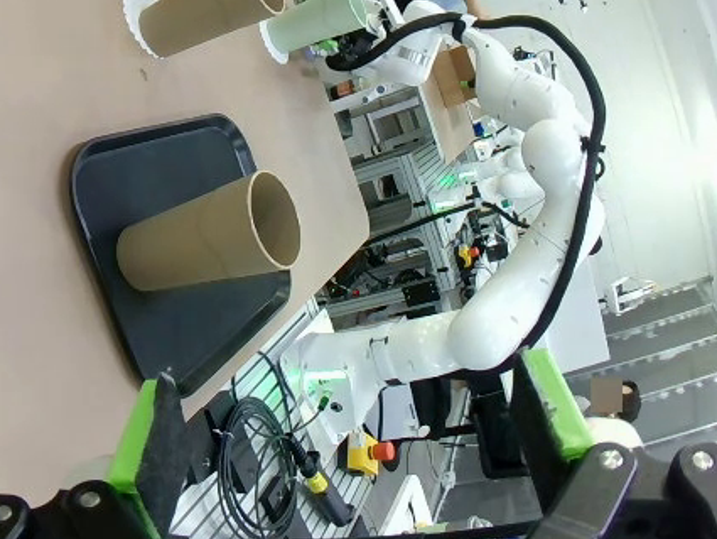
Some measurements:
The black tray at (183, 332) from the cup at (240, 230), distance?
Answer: 18.6 cm.
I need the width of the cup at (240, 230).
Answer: 7.2 cm.
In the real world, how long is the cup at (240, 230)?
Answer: 17.4 cm.
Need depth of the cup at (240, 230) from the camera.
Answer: 48.6 cm.
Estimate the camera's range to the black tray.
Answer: 61.3 cm.
